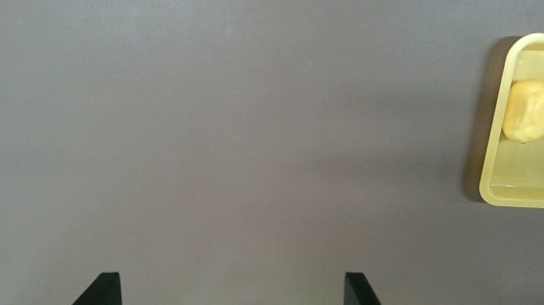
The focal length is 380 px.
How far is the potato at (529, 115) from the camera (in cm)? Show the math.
True size ≈ 8.8 cm
Edges: (524, 142), (536, 81)
Size in pixels = √((536 − 524)² + (142 − 81)²) = 62 px
Depth = focal length × true size / size in pixels = 380 × 8.8 / 62 = 53.9 cm
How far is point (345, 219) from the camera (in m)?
0.642
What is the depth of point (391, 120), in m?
0.590
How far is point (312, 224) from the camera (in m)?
0.649
